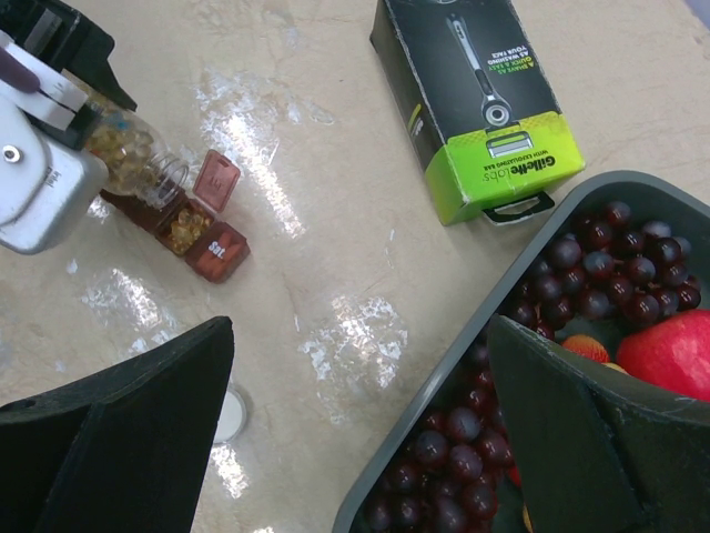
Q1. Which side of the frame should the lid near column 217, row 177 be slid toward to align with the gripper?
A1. Right

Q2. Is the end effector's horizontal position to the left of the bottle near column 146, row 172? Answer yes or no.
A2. No

